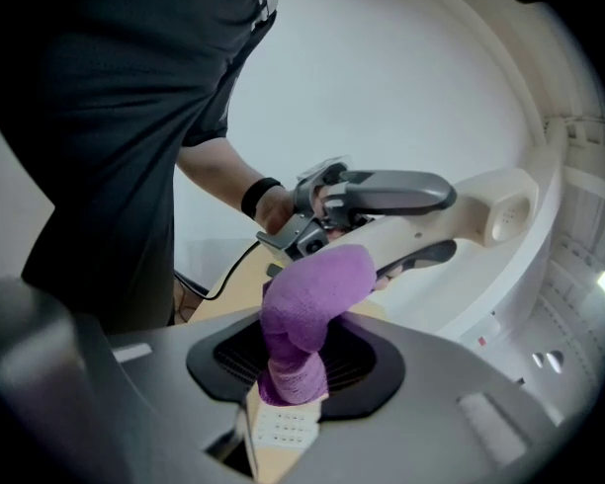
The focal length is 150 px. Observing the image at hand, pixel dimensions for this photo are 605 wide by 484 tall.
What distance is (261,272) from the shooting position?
24.78 inches

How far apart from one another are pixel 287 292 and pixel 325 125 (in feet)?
2.204

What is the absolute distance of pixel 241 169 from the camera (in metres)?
0.217

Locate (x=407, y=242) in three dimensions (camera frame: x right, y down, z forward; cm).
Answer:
(8.1, 0.1, 10.2)

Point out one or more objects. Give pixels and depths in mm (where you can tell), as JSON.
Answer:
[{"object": "cloth", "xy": [307, 307], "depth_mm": 77}, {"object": "handset", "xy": [475, 219]}]

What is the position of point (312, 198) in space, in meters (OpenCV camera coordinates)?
(0.011, -0.045, 0.150)

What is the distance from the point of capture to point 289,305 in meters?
0.076

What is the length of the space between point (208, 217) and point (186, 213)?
16.3cm

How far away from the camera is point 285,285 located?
0.084m

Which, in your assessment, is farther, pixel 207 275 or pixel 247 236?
pixel 207 275

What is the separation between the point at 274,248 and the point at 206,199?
0.749 meters

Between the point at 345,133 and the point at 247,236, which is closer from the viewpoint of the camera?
the point at 345,133

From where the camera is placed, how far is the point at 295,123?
517 mm

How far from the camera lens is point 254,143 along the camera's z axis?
56.4 cm

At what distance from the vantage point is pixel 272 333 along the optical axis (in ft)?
0.260

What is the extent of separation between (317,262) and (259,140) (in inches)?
26.76

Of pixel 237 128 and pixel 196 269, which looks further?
pixel 196 269

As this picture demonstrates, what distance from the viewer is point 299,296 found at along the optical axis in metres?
0.078
